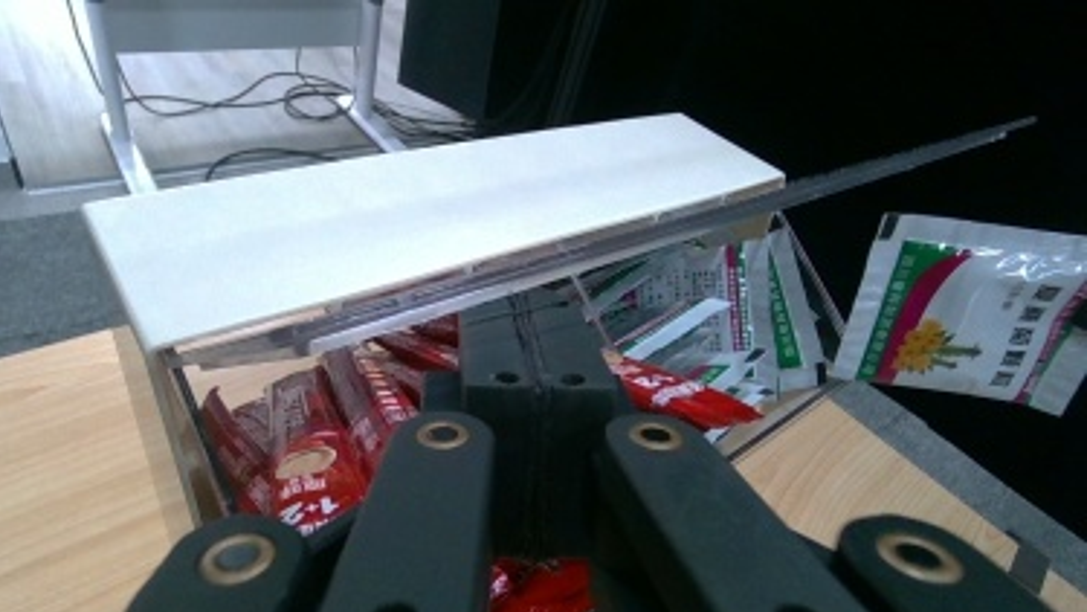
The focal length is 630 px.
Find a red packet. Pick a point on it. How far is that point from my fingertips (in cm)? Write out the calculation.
Where the fingertips would meet: at (528, 359), depth ≈ 11.2 cm
Red packet: at (372, 398), depth ≈ 18.6 cm
Ahead = object depth - fingertip depth = 18.6 - 11.2 = 7.4 cm
Right of the fingertips ≈ -3.9 cm
Down from the fingertips ≈ 1.3 cm
Distance = sqrt(ahead^2 + right^2 + down^2) = sqrt(7.4^2 + (-3.9)^2 + 1.3^2) = 8.5 cm
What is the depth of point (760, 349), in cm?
26.2
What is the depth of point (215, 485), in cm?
14.7
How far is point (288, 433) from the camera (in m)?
0.179
